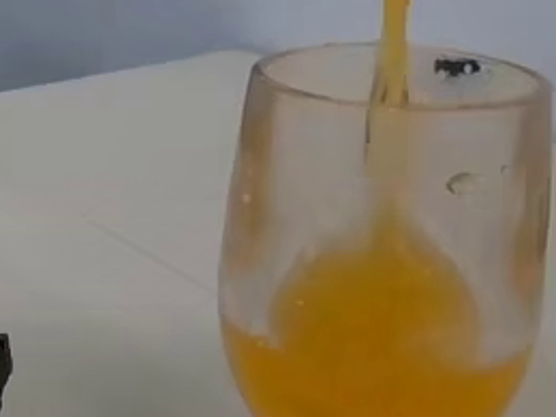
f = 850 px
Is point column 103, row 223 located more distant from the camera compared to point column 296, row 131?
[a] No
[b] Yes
[b]
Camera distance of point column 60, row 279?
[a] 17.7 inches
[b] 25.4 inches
[a]
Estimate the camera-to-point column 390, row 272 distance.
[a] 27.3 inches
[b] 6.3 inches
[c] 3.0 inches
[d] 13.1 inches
[b]
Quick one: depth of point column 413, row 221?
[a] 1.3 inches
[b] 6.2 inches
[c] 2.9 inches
[b]
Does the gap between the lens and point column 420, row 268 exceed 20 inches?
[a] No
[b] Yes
[a]
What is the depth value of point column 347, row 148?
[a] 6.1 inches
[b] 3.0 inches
[a]
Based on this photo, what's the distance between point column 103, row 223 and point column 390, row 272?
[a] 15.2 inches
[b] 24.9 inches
[a]
